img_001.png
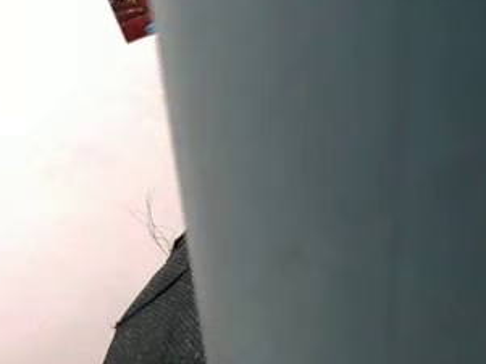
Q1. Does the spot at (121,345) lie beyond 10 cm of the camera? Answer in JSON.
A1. {"result": false}

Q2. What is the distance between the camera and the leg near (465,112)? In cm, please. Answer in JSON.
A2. {"result_cm": 4.0}

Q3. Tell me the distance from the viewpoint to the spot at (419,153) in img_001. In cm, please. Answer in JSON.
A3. {"result_cm": 4.2}

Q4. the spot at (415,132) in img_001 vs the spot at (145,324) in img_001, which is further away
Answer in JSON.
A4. {"result": "spot at (145,324) in img_001"}

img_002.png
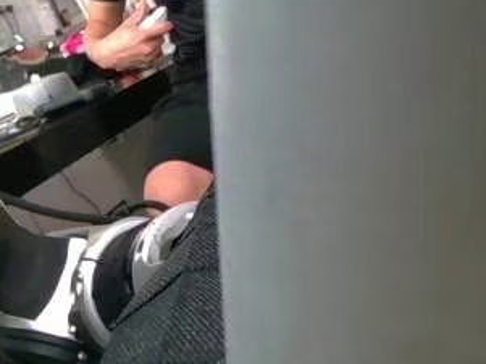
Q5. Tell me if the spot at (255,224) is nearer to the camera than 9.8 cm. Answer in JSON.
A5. {"result": true}

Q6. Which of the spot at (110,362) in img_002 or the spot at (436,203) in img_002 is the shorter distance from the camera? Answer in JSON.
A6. {"result": "spot at (436,203) in img_002"}

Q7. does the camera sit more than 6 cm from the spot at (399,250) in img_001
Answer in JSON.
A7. {"result": false}

